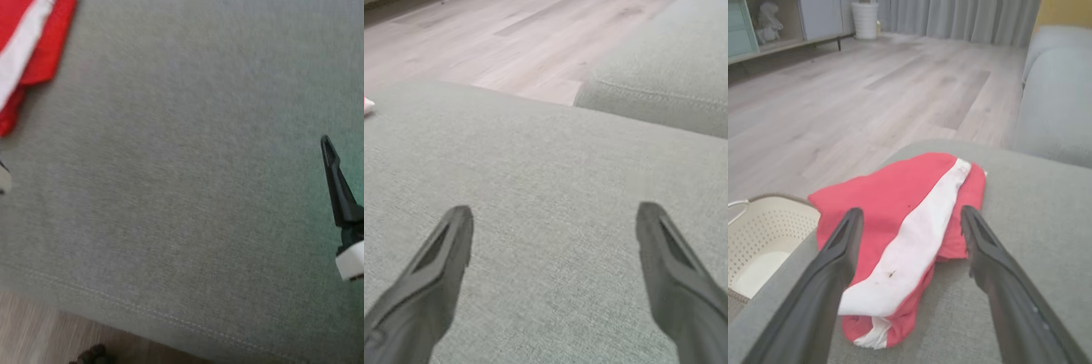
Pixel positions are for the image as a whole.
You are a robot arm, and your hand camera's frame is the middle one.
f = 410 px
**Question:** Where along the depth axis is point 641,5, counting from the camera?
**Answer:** Looks like 2.042 meters.

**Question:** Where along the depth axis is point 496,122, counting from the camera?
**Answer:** Looks like 0.407 meters.

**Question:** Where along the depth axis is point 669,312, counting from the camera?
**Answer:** Looks like 0.082 meters.

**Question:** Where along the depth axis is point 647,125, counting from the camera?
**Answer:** Looks like 0.406 meters.

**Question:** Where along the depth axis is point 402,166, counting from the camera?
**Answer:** Looks like 0.348 meters.

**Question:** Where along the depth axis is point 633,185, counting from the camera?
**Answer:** Looks like 0.293 meters.

